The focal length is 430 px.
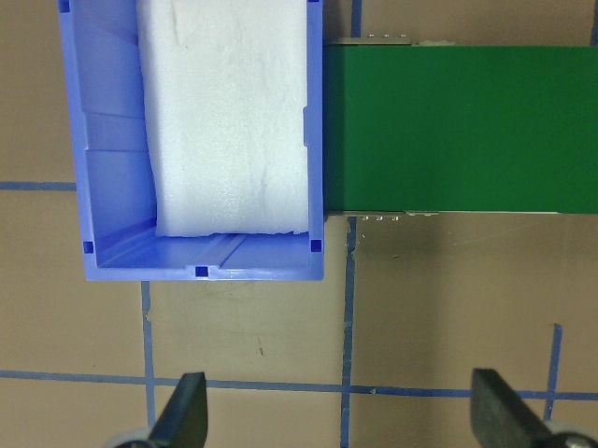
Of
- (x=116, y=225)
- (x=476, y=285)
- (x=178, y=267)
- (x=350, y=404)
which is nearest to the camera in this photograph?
(x=178, y=267)

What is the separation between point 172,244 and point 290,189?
133 mm

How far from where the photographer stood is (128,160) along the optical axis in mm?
416

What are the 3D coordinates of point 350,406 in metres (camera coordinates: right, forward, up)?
(0.060, 0.526, -0.220)

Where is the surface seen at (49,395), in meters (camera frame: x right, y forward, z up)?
(-0.318, 0.546, -0.215)

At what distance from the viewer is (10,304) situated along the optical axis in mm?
526

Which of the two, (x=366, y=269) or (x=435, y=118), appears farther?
(x=366, y=269)

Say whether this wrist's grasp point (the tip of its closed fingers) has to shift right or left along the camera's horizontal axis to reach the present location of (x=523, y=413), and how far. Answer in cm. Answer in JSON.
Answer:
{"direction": "right", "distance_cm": 4.6}

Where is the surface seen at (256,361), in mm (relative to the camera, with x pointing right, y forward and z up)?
(-54, 522, -164)

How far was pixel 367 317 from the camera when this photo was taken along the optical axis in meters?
0.505

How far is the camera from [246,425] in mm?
538

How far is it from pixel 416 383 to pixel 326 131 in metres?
0.321

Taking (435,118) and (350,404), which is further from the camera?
(350,404)

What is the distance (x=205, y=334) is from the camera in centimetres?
51.9

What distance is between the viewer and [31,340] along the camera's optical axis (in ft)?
1.748

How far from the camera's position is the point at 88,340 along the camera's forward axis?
0.529 meters

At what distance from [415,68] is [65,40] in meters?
0.289

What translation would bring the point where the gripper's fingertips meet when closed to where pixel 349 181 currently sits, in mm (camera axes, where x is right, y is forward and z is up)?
(33, 244, 99)

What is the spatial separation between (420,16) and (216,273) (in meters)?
0.329

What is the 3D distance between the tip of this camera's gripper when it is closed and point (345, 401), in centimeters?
39.9

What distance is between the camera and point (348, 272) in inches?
19.52

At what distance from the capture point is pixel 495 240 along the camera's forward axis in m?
0.482

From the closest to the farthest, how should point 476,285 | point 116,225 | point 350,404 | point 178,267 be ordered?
point 178,267 < point 116,225 < point 476,285 < point 350,404

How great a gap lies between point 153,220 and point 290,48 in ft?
0.748

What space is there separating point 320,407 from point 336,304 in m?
0.133

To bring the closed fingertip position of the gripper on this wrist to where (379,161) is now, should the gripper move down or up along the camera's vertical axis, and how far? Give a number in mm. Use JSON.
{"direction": "up", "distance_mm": 117}

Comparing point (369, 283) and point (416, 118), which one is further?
point (369, 283)
